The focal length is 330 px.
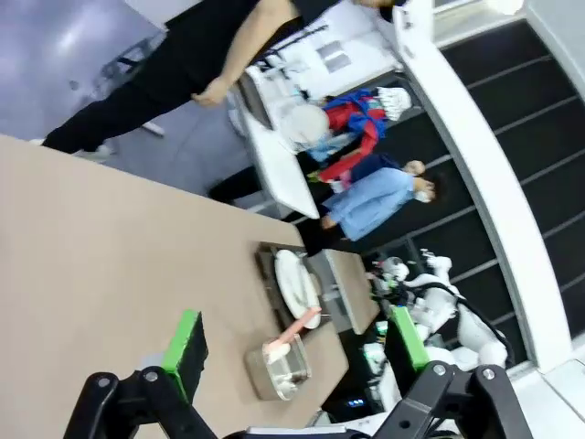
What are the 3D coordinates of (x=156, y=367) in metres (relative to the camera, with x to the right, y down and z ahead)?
(-0.045, 0.047, 0.097)

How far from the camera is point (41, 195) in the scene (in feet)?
1.14

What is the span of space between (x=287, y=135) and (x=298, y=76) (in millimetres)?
1983

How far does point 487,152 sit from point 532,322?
162.9 cm

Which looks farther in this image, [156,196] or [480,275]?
[480,275]

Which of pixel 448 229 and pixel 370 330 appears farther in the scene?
pixel 448 229

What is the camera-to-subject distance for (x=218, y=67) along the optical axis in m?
0.96

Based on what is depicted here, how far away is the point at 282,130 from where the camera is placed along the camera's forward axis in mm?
1783

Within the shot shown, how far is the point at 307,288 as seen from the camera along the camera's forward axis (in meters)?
1.07

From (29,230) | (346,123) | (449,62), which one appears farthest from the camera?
(449,62)

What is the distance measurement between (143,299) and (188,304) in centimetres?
10.4

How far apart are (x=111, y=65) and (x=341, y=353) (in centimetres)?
213.0

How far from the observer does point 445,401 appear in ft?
0.30

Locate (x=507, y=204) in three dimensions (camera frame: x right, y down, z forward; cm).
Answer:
(196.4, -18.5, 257.8)

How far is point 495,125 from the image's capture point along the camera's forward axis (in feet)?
8.76

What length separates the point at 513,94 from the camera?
2610 mm

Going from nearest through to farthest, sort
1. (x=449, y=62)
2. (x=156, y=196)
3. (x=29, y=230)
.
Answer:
(x=29, y=230) < (x=156, y=196) < (x=449, y=62)

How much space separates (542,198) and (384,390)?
222.9 cm

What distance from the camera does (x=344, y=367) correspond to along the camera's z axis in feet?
3.64

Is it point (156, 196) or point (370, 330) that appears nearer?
point (156, 196)

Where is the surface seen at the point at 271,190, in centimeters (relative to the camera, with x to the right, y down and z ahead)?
(-8.1, -13.2, 128.2)

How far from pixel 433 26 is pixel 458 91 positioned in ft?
2.58

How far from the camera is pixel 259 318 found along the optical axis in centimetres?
74.5
